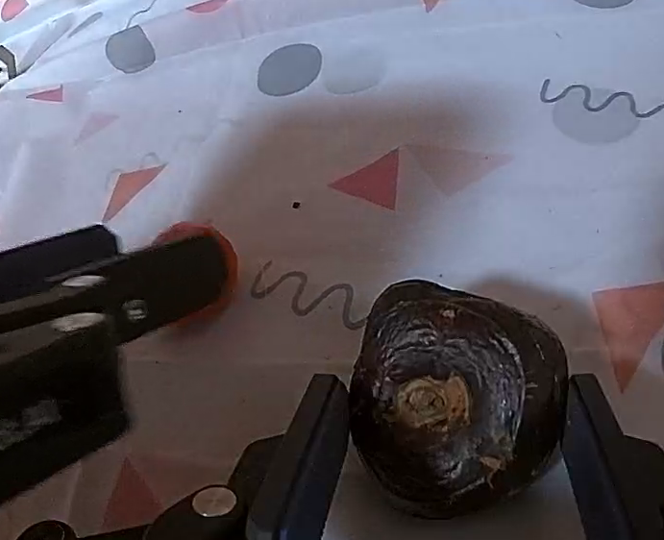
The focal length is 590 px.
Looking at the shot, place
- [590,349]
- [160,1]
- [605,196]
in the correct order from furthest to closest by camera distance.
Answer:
[160,1] > [605,196] > [590,349]

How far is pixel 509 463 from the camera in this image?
10.4cm

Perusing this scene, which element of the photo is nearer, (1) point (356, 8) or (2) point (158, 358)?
(2) point (158, 358)

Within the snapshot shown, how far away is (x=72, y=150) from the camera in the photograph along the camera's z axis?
0.262m

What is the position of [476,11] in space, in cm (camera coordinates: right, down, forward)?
(5.8, -11.0, 22.9)

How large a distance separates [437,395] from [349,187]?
0.098 m

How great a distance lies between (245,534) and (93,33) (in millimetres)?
367

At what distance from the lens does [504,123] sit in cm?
18.9

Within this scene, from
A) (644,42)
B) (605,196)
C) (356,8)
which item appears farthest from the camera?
(356,8)

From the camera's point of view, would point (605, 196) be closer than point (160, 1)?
Yes

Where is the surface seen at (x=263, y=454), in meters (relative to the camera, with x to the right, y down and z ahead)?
(-0.013, 0.032, 0.099)

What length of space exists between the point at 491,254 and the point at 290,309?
0.191 ft

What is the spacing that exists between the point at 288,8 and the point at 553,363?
212 mm

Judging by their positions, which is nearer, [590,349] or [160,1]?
[590,349]

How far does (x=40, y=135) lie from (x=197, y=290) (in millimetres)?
196

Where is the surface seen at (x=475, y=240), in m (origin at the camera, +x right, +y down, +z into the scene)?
(0.040, -0.008, 0.163)

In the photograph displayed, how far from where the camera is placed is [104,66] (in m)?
0.292

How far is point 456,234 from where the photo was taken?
166 millimetres

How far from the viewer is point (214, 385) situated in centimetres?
15.8

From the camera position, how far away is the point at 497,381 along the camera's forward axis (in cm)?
10.7

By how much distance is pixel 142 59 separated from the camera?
11.15 inches

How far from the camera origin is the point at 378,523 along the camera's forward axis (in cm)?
12.0

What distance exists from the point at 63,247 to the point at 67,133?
138 millimetres
